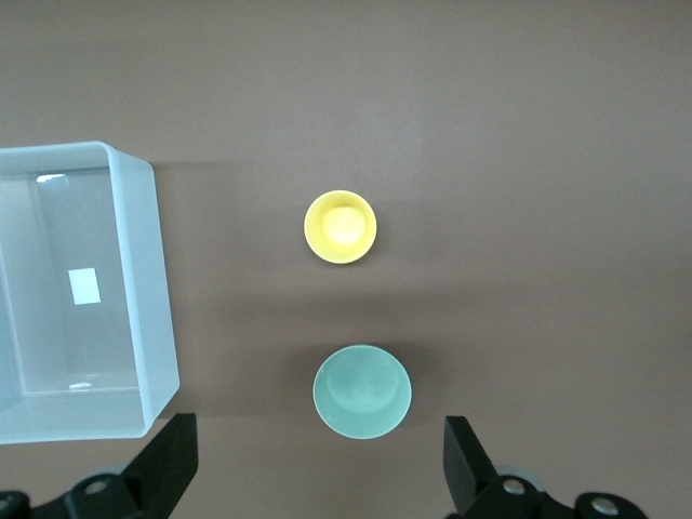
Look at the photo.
Prompt: If you had to move the bowl at (361, 391) by hand to line it up with the gripper, which sideways direction in the image would you move it?
Response: left

Prompt: so is the cup more than 28cm from the fingertips in a straight line or what?
Response: Yes.

Prompt: would the gripper's fingertips end up beyond the bowl at (361, 391) after going 70cm forward?
Response: Yes.

